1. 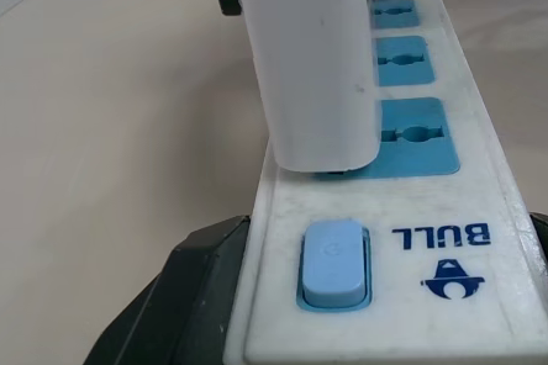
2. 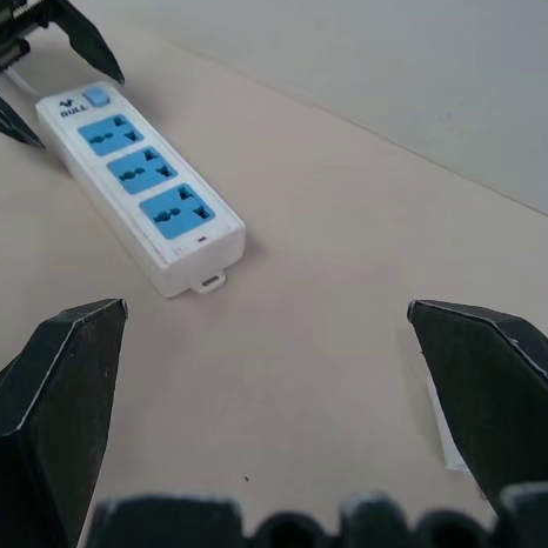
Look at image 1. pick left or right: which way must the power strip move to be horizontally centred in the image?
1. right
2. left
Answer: 2. left
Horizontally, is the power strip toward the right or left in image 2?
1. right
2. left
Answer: 2. left
